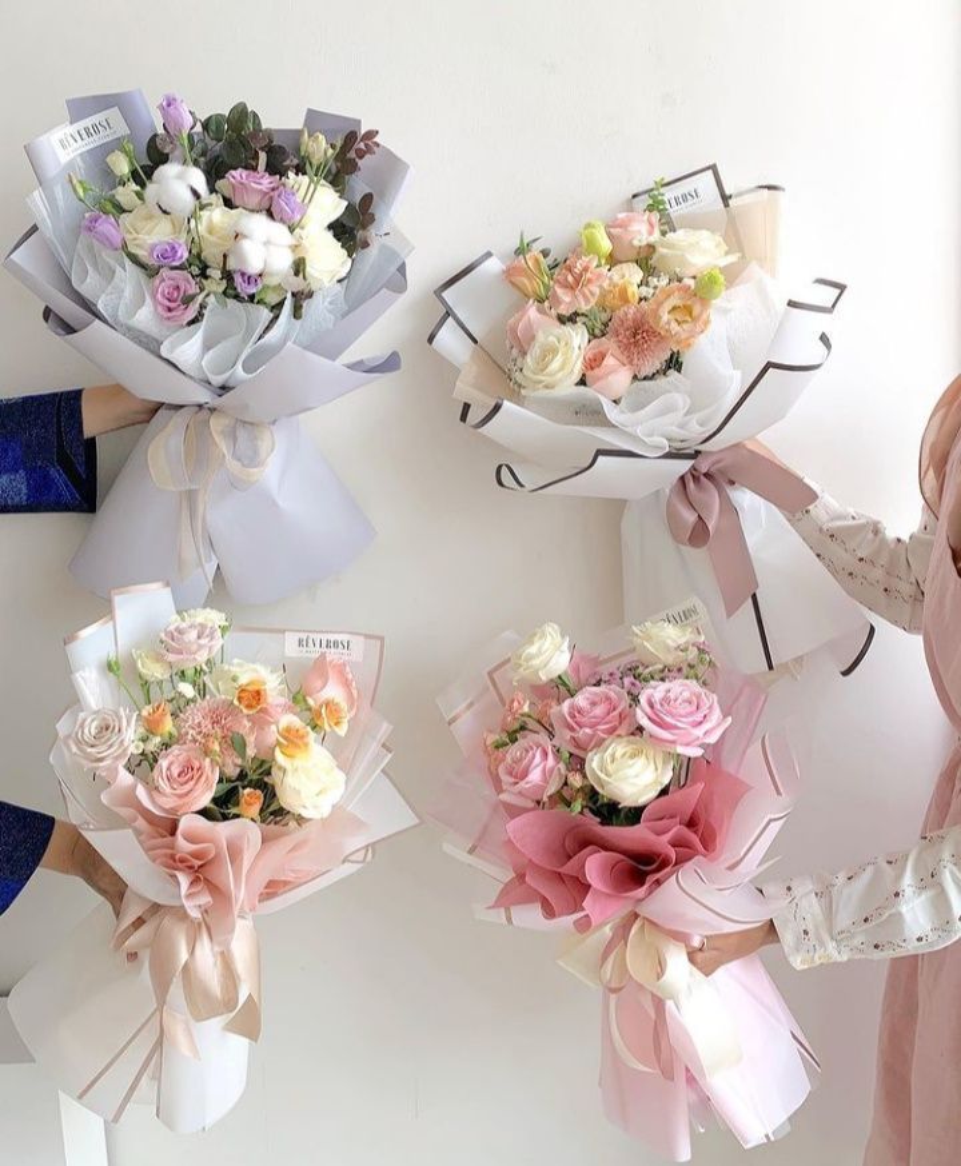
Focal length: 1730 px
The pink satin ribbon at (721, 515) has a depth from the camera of 6.3 feet.
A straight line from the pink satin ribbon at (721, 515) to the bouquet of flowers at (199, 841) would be 2.2 feet long.
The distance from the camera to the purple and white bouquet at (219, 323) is 5.9 feet.
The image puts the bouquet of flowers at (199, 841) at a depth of 5.6 feet.
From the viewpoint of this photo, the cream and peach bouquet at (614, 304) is 6.1 feet away.
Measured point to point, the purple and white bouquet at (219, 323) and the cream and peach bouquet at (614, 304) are 1.4 feet apart.
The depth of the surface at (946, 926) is 5.6 feet.
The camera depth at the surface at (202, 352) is 5.9 feet.
